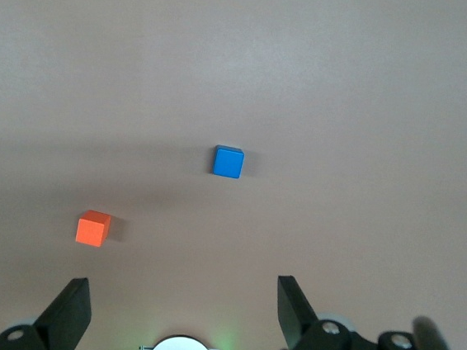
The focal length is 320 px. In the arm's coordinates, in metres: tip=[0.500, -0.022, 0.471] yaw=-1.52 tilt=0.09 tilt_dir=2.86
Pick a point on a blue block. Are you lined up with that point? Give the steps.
Blue block: at (228, 163)
Spot straight below the gripper: (204, 147)
Error right in the picture ≈ 0.046 m
Error up in the picture ≈ -0.024 m
Picture right, in the arm's axes = (cos(yaw), sin(yaw)) = (cos(-1.52), sin(-1.52)) = (0.051, -0.999)
Picture up, in the arm's axes = (-sin(yaw), cos(yaw)) = (0.999, 0.051)
Move = error right · picture right + error up · picture up = 0.046 · (0.051, -0.999) + (-0.024) · (0.999, 0.051) = (-0.022, -0.047) m
Target = tip + move = (0.500, -0.022) + (-0.022, -0.047) = (0.478, -0.069) m
Length of the move = √((-0.022)² + (-0.047)²) = 0.052 m
Lined up (within 0.02 m)? 0.052 ≥ 0.02, so no
